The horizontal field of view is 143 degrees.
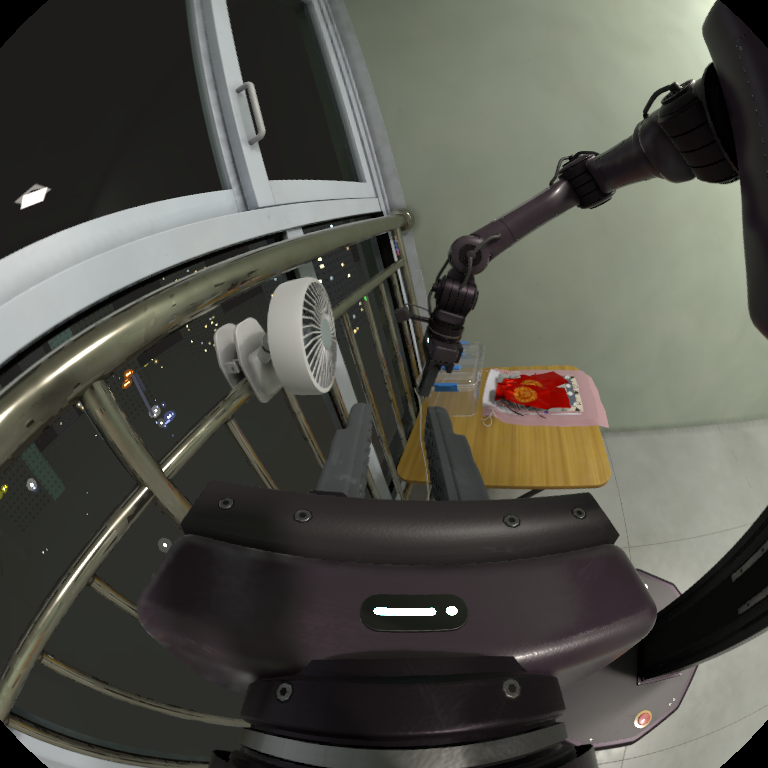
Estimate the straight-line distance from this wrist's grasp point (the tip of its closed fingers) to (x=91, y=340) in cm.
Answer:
28.4

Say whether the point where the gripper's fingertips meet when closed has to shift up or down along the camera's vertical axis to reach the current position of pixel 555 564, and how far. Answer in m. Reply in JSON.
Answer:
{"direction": "down", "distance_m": 0.019}

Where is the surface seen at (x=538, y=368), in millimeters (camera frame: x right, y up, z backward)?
(605, 61, -1101)

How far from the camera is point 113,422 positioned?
215 mm

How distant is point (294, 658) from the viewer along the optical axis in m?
0.034

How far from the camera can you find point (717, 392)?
2.982 feet

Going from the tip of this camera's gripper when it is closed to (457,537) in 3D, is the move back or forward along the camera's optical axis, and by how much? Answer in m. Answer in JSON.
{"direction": "back", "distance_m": 0.101}

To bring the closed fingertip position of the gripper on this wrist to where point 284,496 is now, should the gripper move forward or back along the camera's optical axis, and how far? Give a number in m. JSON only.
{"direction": "back", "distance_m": 0.090}

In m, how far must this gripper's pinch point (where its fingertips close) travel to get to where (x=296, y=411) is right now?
0.381

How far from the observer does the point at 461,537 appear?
6.2 cm

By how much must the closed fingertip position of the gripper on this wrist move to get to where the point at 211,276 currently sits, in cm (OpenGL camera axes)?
(-22.2, 15.3, -16.2)

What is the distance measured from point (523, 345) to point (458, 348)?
79.2cm

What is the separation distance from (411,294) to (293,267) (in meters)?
0.700

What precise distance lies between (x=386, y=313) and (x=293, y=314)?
647mm

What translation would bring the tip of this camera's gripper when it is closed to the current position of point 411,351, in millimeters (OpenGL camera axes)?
(92, 138, -946)

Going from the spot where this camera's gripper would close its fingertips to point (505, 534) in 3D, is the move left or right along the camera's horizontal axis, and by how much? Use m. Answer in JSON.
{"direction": "right", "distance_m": 0.020}

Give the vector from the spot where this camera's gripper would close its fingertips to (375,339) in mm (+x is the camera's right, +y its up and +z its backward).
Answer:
(-31, 140, -665)

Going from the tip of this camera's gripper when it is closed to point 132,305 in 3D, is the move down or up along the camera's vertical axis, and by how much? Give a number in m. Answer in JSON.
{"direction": "up", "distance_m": 0.101}

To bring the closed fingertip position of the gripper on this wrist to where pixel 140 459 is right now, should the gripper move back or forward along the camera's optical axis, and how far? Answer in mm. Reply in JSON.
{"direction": "forward", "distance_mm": 78}

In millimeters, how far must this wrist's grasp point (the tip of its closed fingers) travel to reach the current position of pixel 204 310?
300
